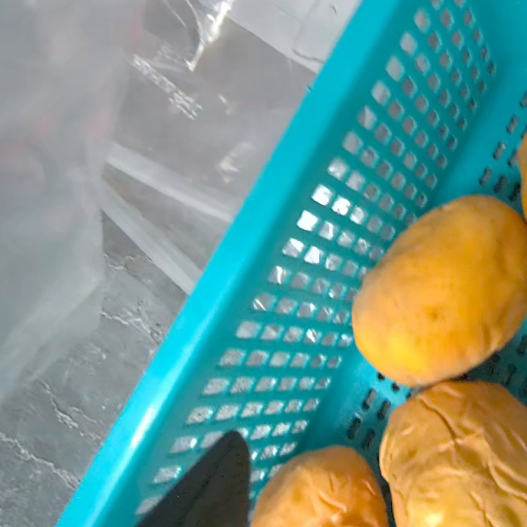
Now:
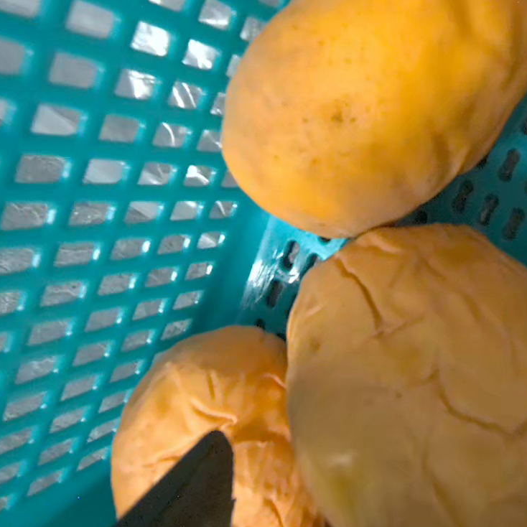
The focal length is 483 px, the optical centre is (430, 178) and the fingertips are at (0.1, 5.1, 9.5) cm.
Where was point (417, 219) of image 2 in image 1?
[466, 377]
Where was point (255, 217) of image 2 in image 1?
[350, 369]
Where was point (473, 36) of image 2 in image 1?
[508, 275]
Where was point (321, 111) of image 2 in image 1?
[426, 311]
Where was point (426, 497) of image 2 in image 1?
out of view
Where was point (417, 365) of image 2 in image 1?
[477, 462]
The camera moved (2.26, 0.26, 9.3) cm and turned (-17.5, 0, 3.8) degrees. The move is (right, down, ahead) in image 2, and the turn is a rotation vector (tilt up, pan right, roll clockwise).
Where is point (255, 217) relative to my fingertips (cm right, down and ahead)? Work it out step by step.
Match in image 1: (350, 369)
Lens distortion: small
Without the rotation = (350, 369) rotated by (17.5, 0, -3.8) degrees = (363, 217)
Disparity in x = 363 - 255 = 108 px
Pixels from centre = 363 - 430 = -67 px
Depth = (focal length * move right - pixels from centre * move ahead) / disparity = (483 * 2.26 - (-67) * 9.3) / 108 = (1091.58 - (-623.1)) / 108 = 1714.68 / 108 = 15.9 cm
Right of the camera = (x - centre x) * depth / focal length = (255 - 430) * 15.9 / 483 = -5.8 cm
Down from the camera = (y - centre y) * depth / focal length = (217 - 178) * 15.9 / 483 = 1.3 cm
From the fingertips = (right, down, depth) - fingertips = (-5.8, 1.3, 15.9) - (0.1, 5.1, 9.5) = (-5.9, -3.8, 6.4) cm
Is that point where the fingertips would close? no
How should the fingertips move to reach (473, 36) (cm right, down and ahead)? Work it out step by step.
Match in image 1: (508, 275)
Lens distortion: small, but non-square pixels can throw off triangulation
Estimated depth: about 10.3 cm
Right of the camera: about 0.9 cm
Down from the camera: about -2.8 cm
From the fingertips = (right, down, depth) - fingertips = (0.9, -2.8, 10.3) - (0.1, 5.1, 9.5) = (0.8, -7.9, 0.8) cm
Is that point where the fingertips would close? no
